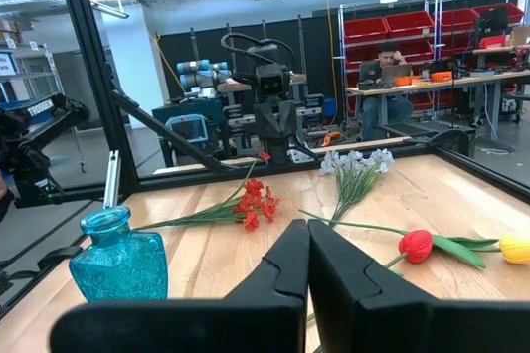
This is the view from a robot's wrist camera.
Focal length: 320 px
[request] Would a ruler show the red tulip bud near (414, 244) as wider than 7cm? Reply YES or NO.
[reply] NO
